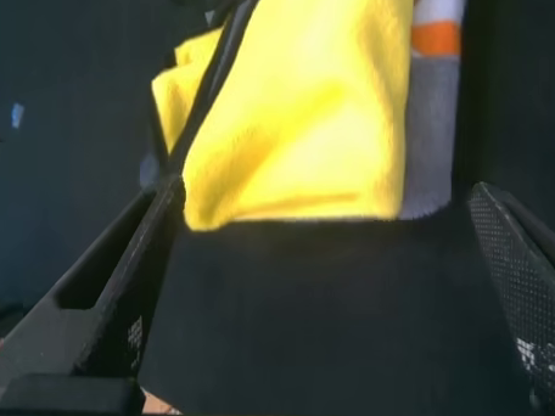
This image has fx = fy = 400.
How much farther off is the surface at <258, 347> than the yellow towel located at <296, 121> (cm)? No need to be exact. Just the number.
11
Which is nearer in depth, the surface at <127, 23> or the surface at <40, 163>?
surface at <127, 23>
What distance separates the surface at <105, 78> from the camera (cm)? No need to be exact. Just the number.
38
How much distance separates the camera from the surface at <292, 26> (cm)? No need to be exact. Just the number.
20
